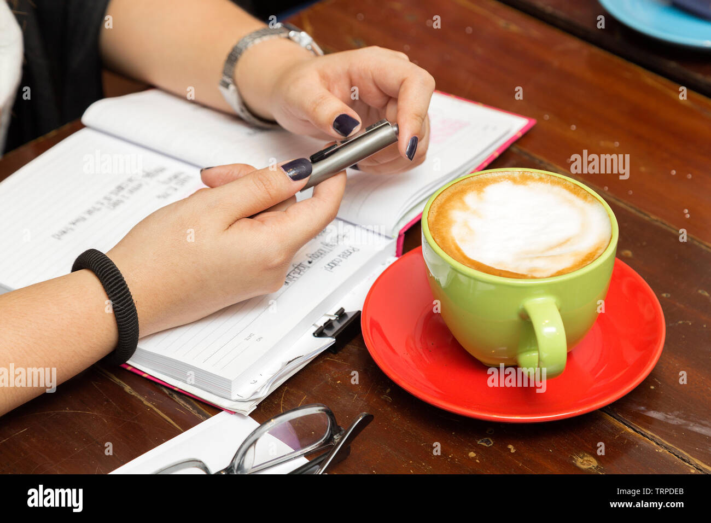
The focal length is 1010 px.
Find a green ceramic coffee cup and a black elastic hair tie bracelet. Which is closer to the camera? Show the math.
Green ceramic coffee cup: at (518, 301), depth ~ 48.1 cm
Black elastic hair tie bracelet: at (116, 300), depth ~ 54.1 cm
Depths: 48.1 < 54.1
Closer to the camera: green ceramic coffee cup
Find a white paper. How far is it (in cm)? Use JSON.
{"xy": [208, 447], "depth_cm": 50.4}
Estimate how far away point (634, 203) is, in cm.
64.3
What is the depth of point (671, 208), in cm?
63.8
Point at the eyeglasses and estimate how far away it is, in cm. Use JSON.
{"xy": [290, 444], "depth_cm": 49.7}
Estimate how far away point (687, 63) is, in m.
0.77
